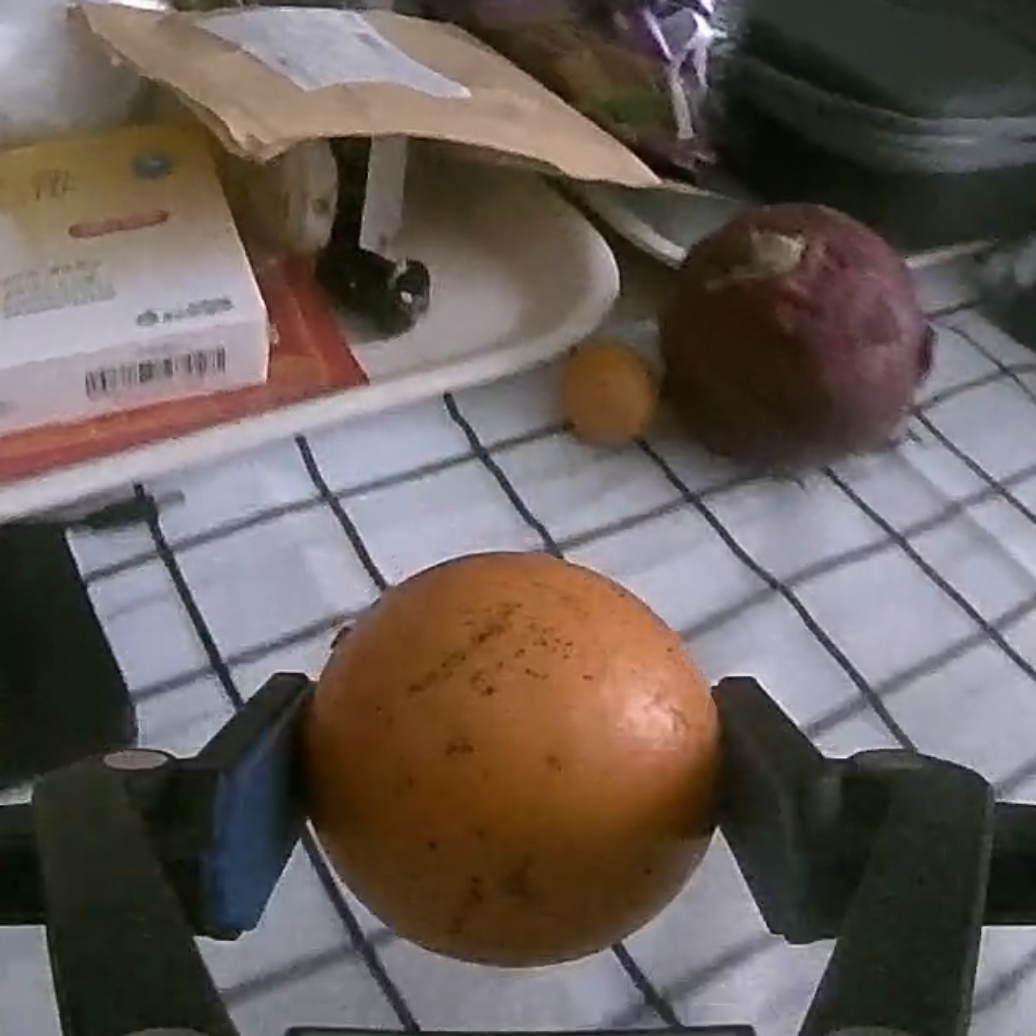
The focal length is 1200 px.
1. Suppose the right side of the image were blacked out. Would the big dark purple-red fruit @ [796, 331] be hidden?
Yes
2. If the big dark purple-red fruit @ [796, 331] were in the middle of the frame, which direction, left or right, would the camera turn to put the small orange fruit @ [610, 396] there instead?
Left
